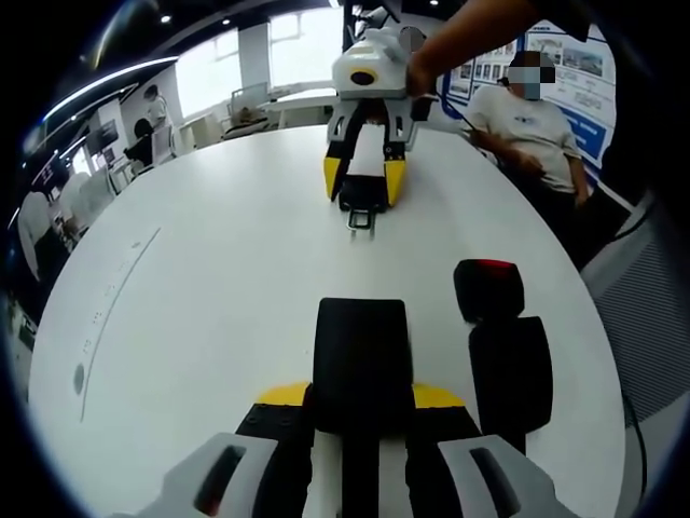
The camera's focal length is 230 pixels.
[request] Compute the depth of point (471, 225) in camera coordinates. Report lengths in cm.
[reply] Approx. 22.8 cm.
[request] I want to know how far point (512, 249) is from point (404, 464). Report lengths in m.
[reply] Approx. 0.226 m.
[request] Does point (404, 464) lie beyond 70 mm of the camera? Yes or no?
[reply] Yes.
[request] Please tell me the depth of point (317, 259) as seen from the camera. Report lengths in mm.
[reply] Approx. 194 mm.
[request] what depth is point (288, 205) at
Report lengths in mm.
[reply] Approx. 250 mm.
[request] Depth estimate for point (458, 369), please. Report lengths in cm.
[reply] Approx. 13.1 cm.
